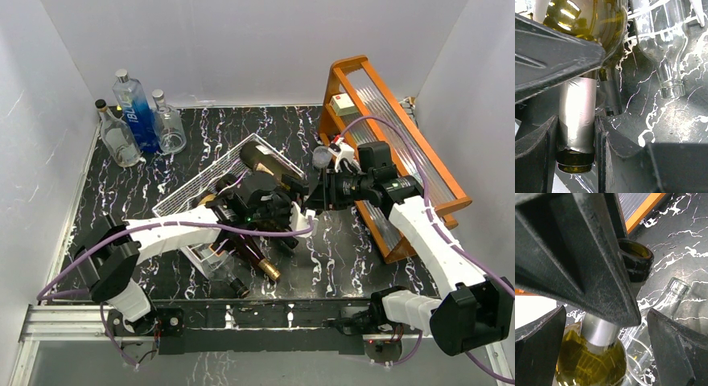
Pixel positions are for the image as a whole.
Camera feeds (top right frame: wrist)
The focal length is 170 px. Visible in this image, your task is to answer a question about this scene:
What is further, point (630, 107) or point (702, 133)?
point (630, 107)

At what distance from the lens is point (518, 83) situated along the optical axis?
91 millimetres

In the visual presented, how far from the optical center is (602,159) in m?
0.10

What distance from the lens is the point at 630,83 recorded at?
0.32 metres

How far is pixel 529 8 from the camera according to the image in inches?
15.22

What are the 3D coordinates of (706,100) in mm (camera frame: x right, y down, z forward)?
(131, 6, 263)

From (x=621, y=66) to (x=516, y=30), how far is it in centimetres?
23.1

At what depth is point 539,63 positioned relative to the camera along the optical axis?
96 millimetres

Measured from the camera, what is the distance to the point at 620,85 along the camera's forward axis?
1.068 ft

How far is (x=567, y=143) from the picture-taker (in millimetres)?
121

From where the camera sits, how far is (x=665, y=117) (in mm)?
293

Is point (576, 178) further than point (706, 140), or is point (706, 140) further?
point (576, 178)

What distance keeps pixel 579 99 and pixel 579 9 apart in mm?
64

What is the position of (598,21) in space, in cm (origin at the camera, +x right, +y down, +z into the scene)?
(-1.0, -5.5, 13.0)

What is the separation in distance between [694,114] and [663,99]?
0.05 meters

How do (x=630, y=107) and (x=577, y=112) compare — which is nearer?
(x=577, y=112)

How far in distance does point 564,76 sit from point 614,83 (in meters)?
0.19
